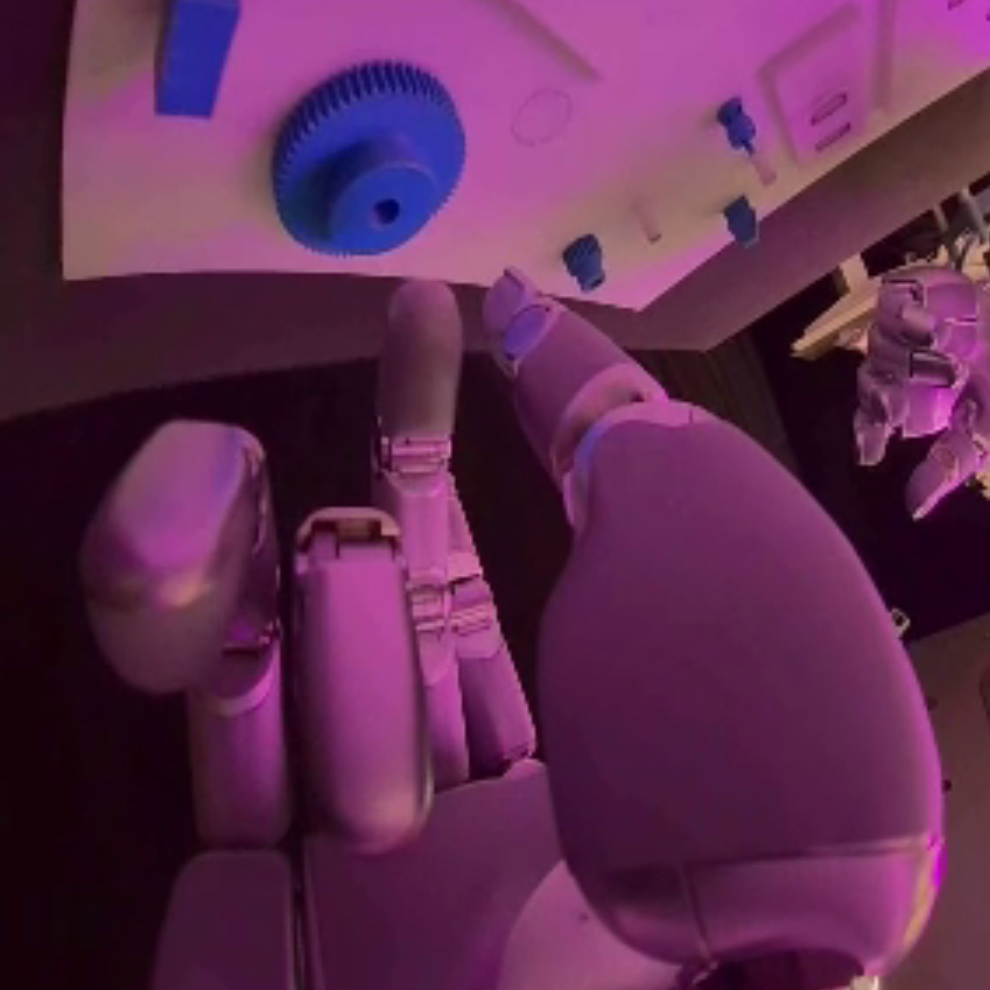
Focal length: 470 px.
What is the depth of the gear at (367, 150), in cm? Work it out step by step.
Actual size ≈ 4.5 cm
Opposite edges: (367, 64), (367, 253)
Size in pixels = 253 - 64 = 189 px
Depth = focal length × actual size / size in pixels = 470 × 4.5 / 189 = 11.2 cm
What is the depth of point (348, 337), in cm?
21.9
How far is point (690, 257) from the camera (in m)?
0.329
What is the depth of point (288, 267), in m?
0.151
